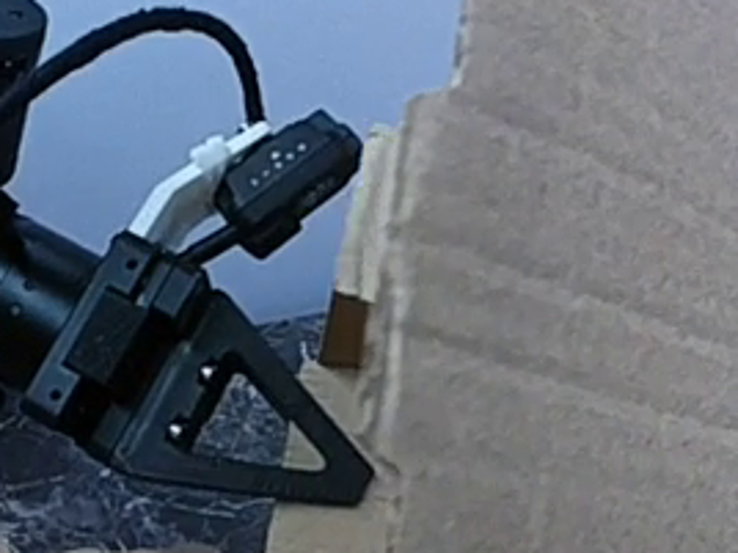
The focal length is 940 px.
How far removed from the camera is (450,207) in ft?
0.213

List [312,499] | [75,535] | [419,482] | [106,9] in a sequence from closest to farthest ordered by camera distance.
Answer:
[419,482] < [312,499] < [75,535] < [106,9]

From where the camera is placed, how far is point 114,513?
0.565 metres

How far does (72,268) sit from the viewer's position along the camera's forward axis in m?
0.302

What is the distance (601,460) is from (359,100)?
85.3 cm

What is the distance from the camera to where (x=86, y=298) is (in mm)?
271

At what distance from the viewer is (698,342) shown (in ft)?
0.256

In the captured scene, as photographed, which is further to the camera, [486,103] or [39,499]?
[39,499]

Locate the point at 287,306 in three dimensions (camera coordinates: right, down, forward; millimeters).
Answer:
(-77, 29, 888)

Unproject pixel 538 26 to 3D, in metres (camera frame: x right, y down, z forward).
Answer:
(0.014, -0.020, 0.073)

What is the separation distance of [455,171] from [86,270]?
25.8 cm

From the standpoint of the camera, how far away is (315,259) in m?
0.900

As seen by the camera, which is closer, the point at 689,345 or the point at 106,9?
the point at 689,345

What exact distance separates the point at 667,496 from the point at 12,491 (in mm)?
578

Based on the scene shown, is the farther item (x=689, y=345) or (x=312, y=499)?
(x=312, y=499)

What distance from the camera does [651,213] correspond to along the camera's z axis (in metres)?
0.077

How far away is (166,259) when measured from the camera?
0.283m

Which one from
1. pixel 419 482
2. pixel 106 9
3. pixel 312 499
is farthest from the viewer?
pixel 106 9

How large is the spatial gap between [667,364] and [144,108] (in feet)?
2.485

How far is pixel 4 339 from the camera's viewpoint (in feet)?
0.958

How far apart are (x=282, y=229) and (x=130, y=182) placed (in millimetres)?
505

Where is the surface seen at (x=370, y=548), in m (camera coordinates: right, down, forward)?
(0.001, 0.087, 0.294)

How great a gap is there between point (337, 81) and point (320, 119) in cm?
56.8
